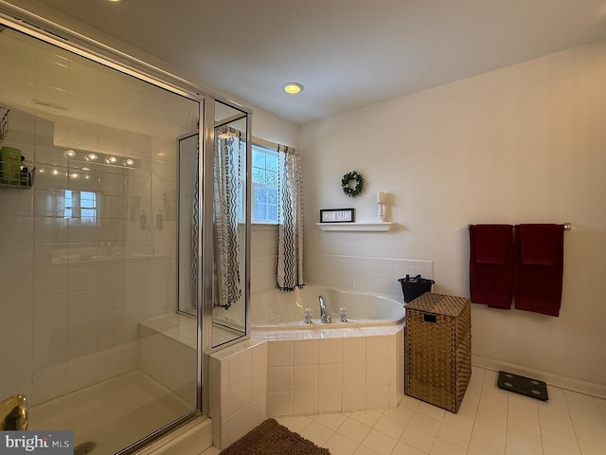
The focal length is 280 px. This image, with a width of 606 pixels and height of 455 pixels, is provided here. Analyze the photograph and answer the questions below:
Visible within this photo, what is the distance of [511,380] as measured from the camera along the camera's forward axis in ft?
7.08

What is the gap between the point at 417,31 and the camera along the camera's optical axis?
1849 mm

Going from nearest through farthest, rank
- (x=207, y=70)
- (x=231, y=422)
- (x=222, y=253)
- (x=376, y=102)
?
(x=231, y=422), (x=222, y=253), (x=207, y=70), (x=376, y=102)

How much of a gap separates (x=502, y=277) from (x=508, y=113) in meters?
1.32

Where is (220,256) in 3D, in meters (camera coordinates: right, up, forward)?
(-0.56, -0.20, 1.92)

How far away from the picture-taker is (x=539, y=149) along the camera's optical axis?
2166mm

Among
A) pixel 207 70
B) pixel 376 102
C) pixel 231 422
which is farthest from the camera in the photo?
pixel 376 102

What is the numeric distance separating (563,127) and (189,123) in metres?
2.72

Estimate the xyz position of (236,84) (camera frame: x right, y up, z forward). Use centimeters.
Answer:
(-60, 128, 254)

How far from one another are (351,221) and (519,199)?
1451 millimetres

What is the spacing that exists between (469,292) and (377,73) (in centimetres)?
201

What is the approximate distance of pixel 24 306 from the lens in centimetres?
165

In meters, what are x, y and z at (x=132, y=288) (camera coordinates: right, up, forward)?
(-1.27, -0.45, 2.09)

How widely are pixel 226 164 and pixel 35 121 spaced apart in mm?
1106

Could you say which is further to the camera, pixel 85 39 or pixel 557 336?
pixel 557 336

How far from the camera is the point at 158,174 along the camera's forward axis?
216 centimetres

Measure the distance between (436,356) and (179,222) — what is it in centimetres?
204

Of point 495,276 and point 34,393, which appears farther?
point 495,276

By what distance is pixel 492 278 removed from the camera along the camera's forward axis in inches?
89.7

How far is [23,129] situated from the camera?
1607mm

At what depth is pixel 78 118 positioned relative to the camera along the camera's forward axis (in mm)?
1811

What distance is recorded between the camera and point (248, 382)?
1684 millimetres

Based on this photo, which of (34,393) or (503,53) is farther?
(503,53)
